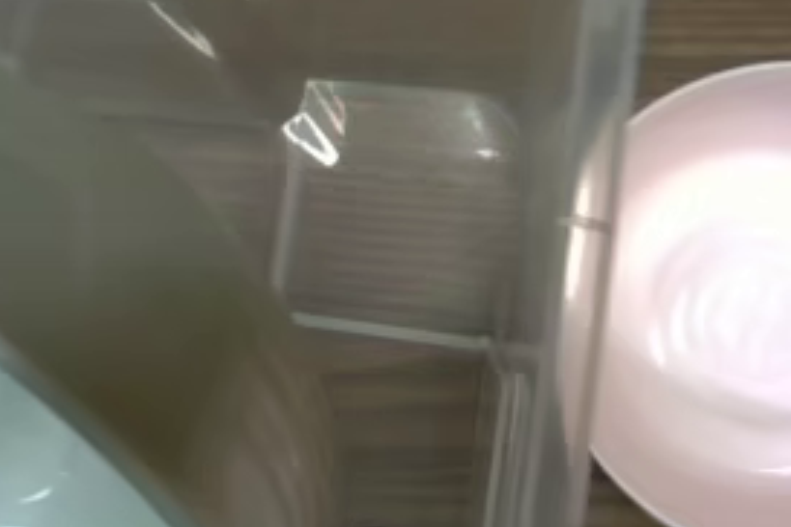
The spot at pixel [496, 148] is 0.0 cm above the table.
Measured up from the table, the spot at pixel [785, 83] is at 3.1 cm.
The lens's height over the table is 28.1 cm.
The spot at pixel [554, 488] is 13.0 cm above the table.
